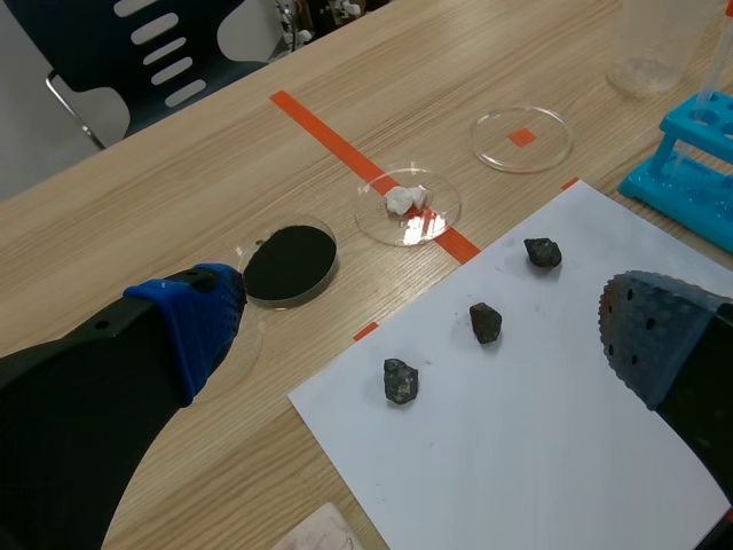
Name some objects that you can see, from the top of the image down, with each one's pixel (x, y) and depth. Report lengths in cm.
- clear plastic cup: [656, 41], 39.6 cm
- black chair: [162, 57], 99.7 cm
- clear petri dish: [520, 139], 41.8 cm
- white cotton piece: [418, 194], 37.9 cm
- blue test tube rack: [700, 197], 33.3 cm
- white cotton piece: [399, 199], 37.7 cm
- clear petri dish: [442, 210], 38.2 cm
- black rock: [543, 252], 32.3 cm
- petri dish with black powder: [289, 262], 36.6 cm
- black rock: [486, 322], 29.8 cm
- clear petri dish: [243, 355], 32.8 cm
- black rock: [401, 380], 28.4 cm
- white paper sheet: [488, 411], 28.2 cm

